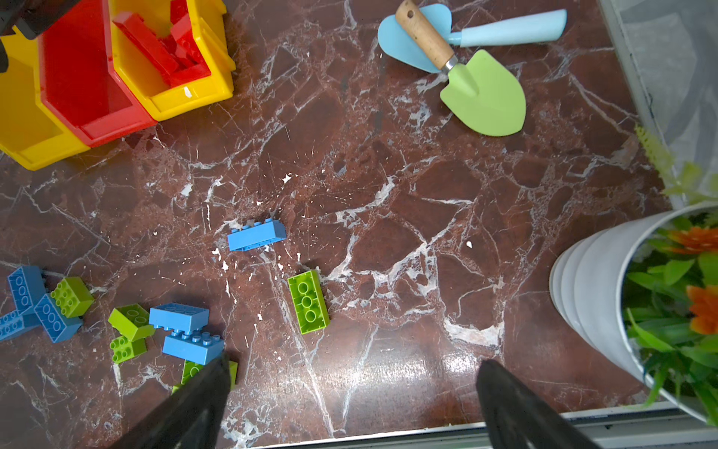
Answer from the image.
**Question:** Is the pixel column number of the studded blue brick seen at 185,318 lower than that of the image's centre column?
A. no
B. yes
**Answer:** B

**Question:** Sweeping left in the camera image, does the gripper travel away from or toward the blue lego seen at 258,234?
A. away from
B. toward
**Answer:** B

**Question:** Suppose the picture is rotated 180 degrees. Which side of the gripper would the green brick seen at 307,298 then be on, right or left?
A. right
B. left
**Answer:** A

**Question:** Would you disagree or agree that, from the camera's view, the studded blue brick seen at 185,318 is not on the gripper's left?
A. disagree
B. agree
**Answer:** A

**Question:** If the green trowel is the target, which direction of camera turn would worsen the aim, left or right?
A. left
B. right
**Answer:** A

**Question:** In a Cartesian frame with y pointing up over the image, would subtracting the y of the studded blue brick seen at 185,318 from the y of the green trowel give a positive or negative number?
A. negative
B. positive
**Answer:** B

